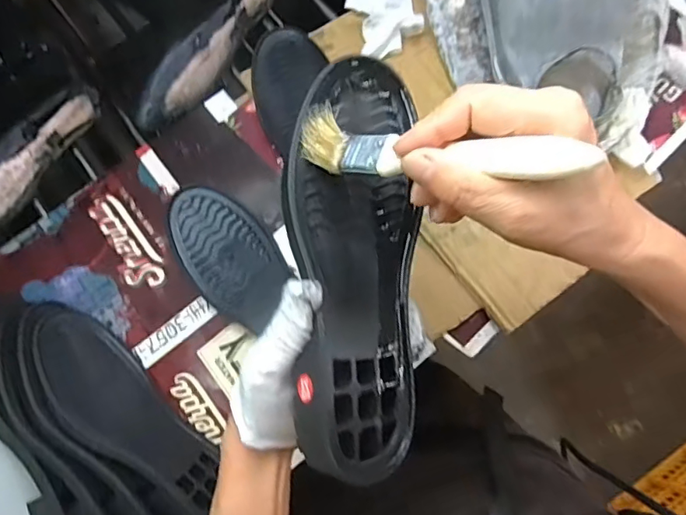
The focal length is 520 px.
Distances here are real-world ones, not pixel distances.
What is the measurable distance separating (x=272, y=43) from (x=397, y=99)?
25.2 centimetres

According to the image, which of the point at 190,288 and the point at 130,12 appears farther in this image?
the point at 130,12

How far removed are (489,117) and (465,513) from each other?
0.309 meters

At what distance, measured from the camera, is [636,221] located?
0.251m

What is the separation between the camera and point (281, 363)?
10.46 inches

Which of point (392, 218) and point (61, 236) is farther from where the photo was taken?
point (61, 236)

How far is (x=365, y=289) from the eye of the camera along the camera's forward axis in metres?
0.284

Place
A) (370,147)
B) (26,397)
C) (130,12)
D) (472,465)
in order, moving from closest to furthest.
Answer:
(370,147), (26,397), (472,465), (130,12)

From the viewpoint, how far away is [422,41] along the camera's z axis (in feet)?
1.747

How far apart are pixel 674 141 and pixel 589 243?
1.131ft

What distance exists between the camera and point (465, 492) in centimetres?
41.9

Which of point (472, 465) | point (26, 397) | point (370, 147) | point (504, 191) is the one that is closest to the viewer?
point (504, 191)

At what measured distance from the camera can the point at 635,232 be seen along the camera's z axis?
0.823 feet

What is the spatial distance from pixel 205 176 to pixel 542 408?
3.176 ft

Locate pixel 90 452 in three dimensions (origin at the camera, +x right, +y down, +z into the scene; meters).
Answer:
(-0.189, 0.146, 0.392)

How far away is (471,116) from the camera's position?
23.3 cm

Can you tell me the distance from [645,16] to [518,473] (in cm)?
43.8

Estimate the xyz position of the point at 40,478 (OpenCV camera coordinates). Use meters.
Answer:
(-0.223, 0.163, 0.386)

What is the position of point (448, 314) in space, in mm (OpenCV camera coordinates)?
(92, 50, 459)

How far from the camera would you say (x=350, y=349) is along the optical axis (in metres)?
0.270

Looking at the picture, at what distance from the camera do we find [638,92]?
1.552 ft

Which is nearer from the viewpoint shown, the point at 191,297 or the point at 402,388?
the point at 402,388

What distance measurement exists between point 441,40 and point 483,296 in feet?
0.823
